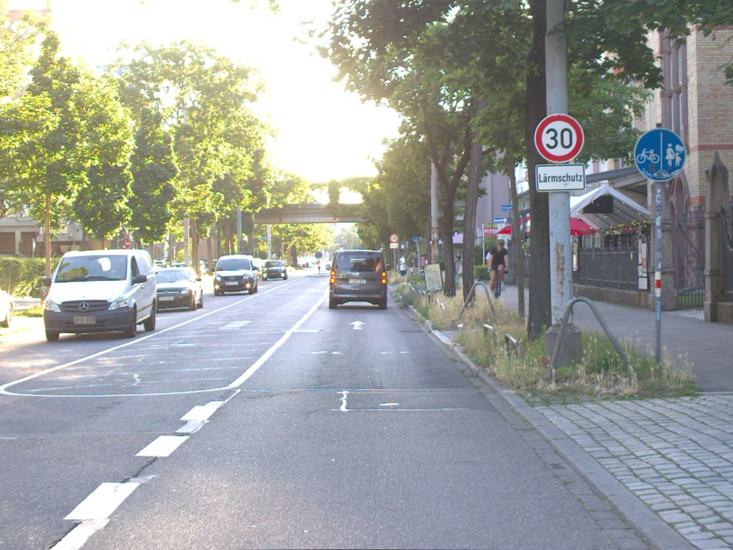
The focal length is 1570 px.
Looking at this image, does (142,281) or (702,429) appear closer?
(702,429)

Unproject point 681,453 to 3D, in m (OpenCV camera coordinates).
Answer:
(2.32, 1.30, 11.59)

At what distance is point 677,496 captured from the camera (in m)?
9.80

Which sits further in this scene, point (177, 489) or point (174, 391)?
point (174, 391)

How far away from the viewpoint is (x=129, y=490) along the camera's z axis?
10.3 m

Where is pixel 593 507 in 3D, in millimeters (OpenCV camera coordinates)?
(1376, 1405, 9553)

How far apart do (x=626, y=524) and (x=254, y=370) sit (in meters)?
12.9

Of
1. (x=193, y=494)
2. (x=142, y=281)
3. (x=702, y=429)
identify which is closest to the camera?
(x=193, y=494)

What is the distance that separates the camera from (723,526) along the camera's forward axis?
27.9 ft

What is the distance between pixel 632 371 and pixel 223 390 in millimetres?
4725

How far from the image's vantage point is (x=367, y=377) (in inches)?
788

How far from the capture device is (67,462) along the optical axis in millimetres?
11771

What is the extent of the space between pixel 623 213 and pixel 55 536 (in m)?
53.2

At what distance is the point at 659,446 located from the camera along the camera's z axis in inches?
469

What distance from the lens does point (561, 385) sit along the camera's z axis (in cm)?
1729

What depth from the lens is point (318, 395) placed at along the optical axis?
57.2 ft

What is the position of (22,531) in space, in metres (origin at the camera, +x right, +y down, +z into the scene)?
(-1.93, 1.43, 8.77)

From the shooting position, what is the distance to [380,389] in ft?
59.3

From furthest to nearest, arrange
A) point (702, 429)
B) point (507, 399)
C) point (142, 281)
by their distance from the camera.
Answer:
point (142, 281), point (507, 399), point (702, 429)

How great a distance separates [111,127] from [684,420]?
120ft

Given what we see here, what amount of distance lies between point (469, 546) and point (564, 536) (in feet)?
1.84

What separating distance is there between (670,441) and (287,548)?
4.77 meters
